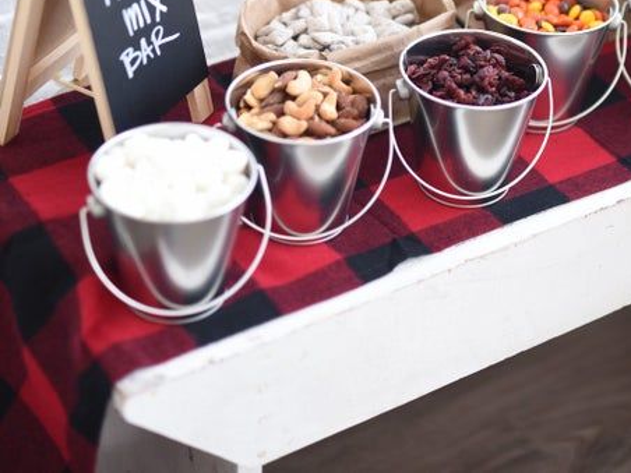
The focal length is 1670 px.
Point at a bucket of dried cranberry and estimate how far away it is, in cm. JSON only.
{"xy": [469, 112], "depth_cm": 124.8}
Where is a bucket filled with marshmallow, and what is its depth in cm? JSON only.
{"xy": [172, 216], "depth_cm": 115.4}
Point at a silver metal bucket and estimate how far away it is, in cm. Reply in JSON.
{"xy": [173, 246], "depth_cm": 115.3}
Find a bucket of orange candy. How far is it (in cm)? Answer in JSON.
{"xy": [556, 28], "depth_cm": 138.8}
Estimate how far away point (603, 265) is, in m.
1.362
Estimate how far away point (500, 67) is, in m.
1.315
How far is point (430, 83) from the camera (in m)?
1.289
